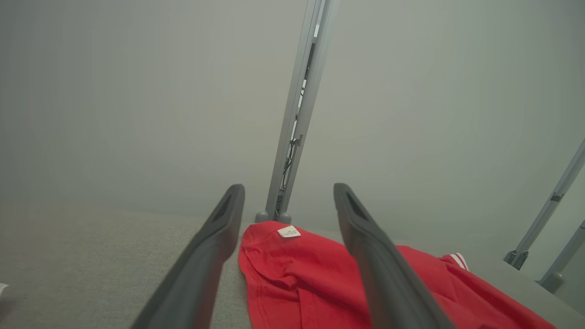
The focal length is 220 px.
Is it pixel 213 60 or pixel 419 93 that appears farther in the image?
pixel 419 93

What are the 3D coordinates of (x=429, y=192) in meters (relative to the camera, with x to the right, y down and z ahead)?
(0.463, 0.064, 0.760)

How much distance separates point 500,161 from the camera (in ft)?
2.457

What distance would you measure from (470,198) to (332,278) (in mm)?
777

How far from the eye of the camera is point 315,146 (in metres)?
0.667

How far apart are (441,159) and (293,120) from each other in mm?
502

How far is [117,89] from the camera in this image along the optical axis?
53.2cm

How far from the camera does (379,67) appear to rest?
609 mm

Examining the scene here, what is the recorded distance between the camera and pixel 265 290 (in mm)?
258

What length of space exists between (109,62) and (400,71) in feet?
2.434

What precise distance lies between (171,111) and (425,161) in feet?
2.499

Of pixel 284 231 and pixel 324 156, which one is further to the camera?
pixel 324 156

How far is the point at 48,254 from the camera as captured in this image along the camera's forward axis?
0.245 m

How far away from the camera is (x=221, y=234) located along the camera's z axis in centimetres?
7.8

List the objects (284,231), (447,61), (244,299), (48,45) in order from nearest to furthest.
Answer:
1. (244,299)
2. (284,231)
3. (48,45)
4. (447,61)

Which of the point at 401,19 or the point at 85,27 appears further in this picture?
the point at 401,19

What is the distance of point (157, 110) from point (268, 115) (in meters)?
0.282

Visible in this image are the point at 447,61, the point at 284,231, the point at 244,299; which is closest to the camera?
the point at 244,299

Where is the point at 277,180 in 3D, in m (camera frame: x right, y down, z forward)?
(-0.049, 0.020, 0.677)

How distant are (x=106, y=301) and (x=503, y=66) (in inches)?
40.14

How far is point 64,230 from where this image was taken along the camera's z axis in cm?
28.9

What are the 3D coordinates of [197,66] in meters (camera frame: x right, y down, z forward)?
(-0.233, -0.262, 0.541)

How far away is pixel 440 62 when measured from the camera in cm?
61.9
